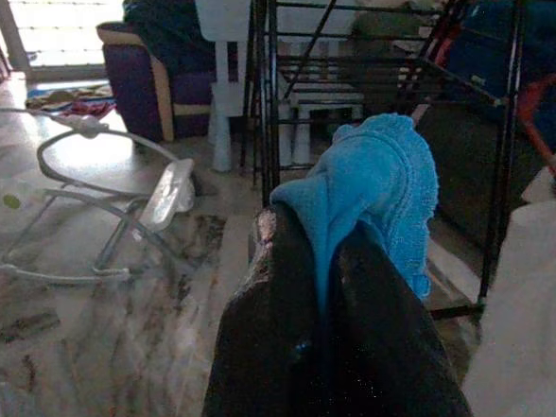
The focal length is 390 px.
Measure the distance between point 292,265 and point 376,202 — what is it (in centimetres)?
3.2

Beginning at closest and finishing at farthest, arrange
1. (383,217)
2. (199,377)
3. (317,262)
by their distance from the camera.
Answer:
(317,262)
(383,217)
(199,377)

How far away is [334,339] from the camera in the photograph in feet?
0.21

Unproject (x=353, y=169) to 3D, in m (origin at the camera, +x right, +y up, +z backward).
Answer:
(0.017, 0.009, -0.086)

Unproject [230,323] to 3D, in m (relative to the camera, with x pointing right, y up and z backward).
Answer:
(-0.008, -0.019, -0.063)

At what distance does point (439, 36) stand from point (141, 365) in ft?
3.96

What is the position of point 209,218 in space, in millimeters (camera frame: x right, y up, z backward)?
(-214, -33, -1213)

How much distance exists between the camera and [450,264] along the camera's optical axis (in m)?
1.13

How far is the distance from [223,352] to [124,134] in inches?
46.25

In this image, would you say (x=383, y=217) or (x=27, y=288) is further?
(x=27, y=288)

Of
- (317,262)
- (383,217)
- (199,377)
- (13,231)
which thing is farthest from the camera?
(13,231)

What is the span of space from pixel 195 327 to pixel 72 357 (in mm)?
257

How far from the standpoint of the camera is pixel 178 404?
0.75 metres

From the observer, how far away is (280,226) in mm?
80

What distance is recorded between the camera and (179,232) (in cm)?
115.8

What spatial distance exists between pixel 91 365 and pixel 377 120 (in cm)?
88.8

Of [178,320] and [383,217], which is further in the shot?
[178,320]

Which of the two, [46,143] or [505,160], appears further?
[46,143]

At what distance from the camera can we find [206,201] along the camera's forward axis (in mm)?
1285

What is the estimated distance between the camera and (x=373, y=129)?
0.10 meters

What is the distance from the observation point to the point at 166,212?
3.089ft

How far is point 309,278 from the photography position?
0.215 ft

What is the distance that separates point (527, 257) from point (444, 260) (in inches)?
30.06
